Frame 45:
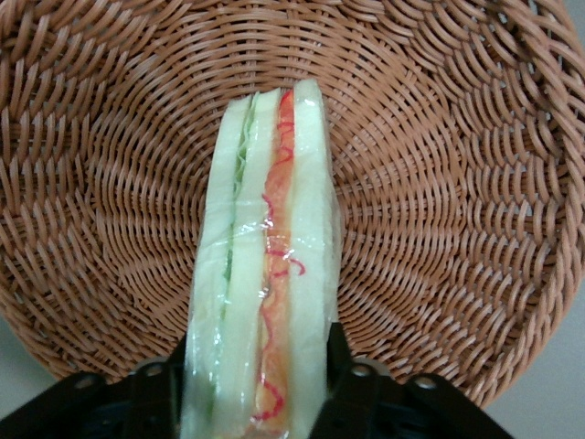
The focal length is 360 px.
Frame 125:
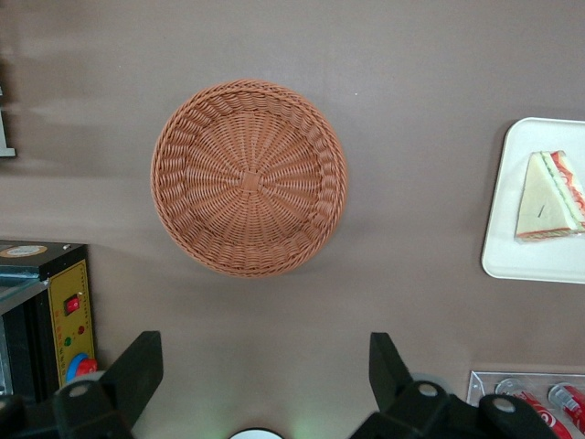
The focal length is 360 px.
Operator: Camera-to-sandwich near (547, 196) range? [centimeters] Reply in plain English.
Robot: The sandwich near (547, 196) appears at a camera distance of 53 centimeters.
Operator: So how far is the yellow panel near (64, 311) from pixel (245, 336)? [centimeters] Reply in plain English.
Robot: The yellow panel near (64, 311) and pixel (245, 336) are 29 centimeters apart.
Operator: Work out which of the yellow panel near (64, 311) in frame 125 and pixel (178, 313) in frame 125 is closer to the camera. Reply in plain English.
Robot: When the yellow panel near (64, 311) in frame 125 and pixel (178, 313) in frame 125 are compared by distance to the camera, the closer is the yellow panel near (64, 311) in frame 125.
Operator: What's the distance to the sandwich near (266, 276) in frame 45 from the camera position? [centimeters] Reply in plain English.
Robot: The sandwich near (266, 276) in frame 45 sits 13 centimeters from the camera.
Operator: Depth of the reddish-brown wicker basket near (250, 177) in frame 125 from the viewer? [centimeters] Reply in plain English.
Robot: The reddish-brown wicker basket near (250, 177) in frame 125 lies at roughly 57 centimeters from the camera.
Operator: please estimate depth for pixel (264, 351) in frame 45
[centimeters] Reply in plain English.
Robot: The camera is separated from pixel (264, 351) in frame 45 by 12 centimeters.
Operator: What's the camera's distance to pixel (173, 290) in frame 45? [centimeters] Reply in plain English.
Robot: Along the camera's viewing axis, pixel (173, 290) in frame 45 is 22 centimeters out.
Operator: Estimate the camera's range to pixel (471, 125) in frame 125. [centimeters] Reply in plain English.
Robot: The distance between the lens and pixel (471, 125) in frame 125 is 56 centimeters.
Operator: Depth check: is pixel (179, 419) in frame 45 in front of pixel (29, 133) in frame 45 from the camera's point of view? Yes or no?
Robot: yes
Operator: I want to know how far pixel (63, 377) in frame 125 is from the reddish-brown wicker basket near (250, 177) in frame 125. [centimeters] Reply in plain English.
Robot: A straight line from pixel (63, 377) in frame 125 to the reddish-brown wicker basket near (250, 177) in frame 125 would be 43 centimeters long.
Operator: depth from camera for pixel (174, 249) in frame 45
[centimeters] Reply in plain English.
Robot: The depth at pixel (174, 249) in frame 45 is 21 centimeters.
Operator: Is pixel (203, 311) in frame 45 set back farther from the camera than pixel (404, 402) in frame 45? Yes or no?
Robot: yes
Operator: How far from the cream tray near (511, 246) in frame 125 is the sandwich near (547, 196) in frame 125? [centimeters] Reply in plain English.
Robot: A string stretched from the sandwich near (547, 196) in frame 125 to the cream tray near (511, 246) in frame 125 would measure 11 centimeters.
